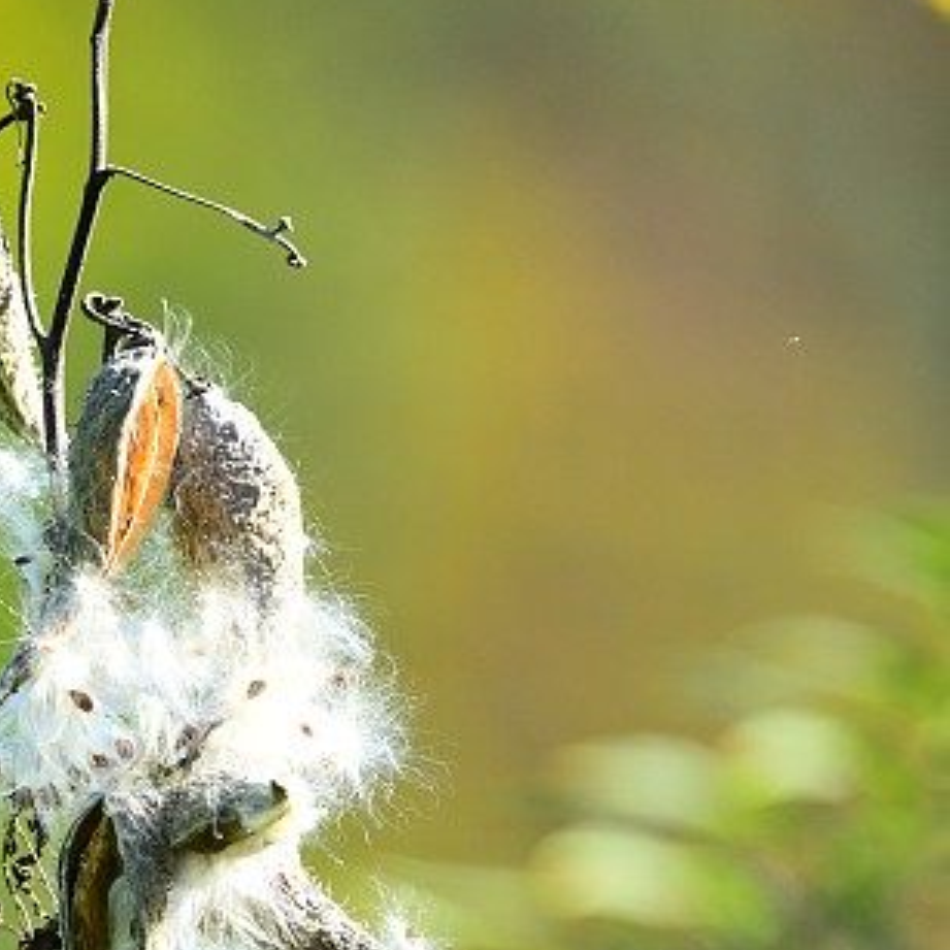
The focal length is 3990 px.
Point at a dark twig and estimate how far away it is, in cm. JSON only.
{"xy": [26, 196], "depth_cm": 108.9}
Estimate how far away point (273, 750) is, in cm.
109.0
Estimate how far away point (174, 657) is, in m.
1.096
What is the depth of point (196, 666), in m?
1.100
